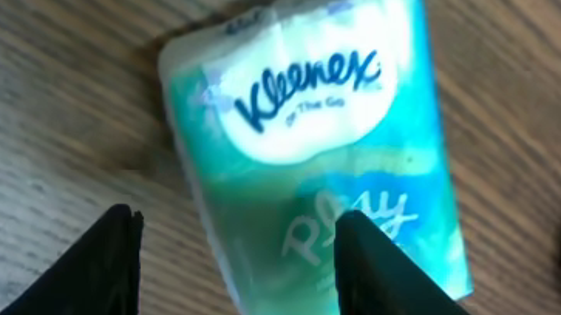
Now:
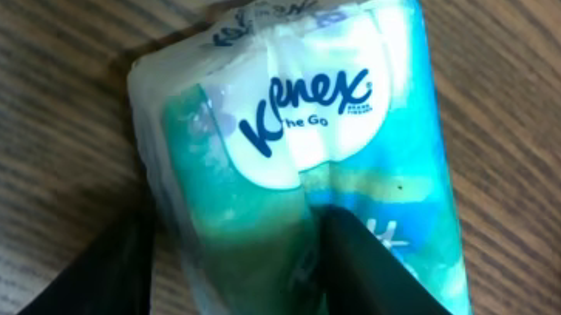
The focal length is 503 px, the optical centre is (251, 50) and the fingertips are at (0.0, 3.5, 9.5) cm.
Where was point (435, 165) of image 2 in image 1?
[435, 142]
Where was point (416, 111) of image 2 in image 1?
[419, 89]
